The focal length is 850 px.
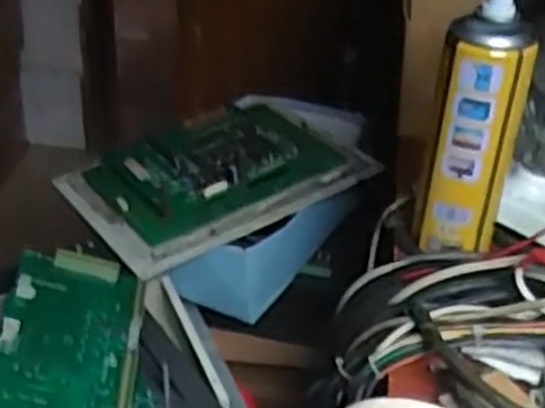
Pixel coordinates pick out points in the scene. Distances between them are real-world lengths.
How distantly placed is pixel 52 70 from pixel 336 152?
1115 millimetres

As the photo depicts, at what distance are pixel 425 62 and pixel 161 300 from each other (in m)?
0.345

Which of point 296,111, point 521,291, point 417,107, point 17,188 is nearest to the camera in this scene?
point 521,291

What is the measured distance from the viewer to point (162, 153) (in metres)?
0.926

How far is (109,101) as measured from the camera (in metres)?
1.848

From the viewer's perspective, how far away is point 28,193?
65.09 inches

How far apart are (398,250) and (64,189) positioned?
39.7cm

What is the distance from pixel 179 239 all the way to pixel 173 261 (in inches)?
0.87

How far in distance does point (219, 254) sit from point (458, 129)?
1.001ft

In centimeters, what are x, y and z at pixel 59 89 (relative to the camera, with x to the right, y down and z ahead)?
(-48.4, -26.0, 188.2)

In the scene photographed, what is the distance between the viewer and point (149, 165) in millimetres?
922

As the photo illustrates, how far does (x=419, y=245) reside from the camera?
716 millimetres

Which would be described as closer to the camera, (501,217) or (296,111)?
(501,217)

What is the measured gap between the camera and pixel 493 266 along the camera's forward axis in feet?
2.063

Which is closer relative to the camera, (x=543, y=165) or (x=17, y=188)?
(x=543, y=165)

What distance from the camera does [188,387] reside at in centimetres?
73.2

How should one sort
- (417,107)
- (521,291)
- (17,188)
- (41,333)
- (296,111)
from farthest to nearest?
(17,188) > (296,111) > (417,107) > (41,333) > (521,291)

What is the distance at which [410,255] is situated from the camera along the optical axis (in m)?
0.723

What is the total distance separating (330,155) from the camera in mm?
941

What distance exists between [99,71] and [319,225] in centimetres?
104.2

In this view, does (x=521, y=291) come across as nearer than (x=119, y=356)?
Yes

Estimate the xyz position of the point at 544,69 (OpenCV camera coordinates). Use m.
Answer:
(0.222, -0.112, 0.718)

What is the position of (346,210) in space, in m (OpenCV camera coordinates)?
(0.080, 0.007, 0.948)
